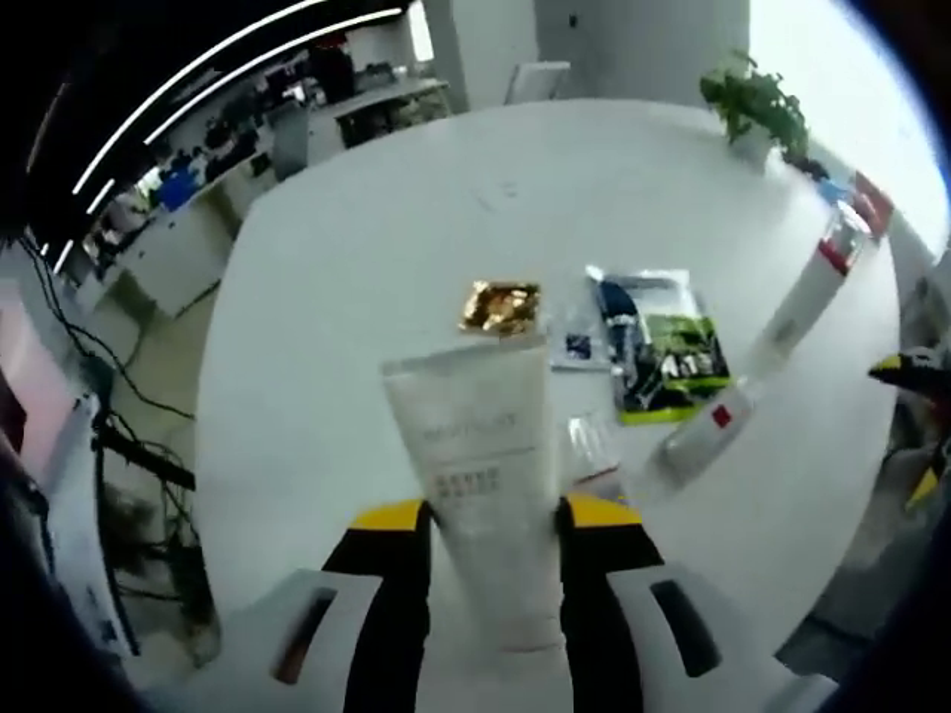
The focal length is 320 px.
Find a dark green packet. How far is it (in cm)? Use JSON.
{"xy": [656, 351], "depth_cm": 23.9}
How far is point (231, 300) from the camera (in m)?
0.38
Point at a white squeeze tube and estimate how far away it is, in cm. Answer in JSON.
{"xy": [473, 431], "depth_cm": 10.1}
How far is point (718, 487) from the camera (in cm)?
17.2
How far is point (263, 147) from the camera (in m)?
1.36
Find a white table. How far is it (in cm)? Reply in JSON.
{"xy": [342, 297], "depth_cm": 32.9}
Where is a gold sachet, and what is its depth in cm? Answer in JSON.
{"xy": [500, 306], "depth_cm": 28.9}
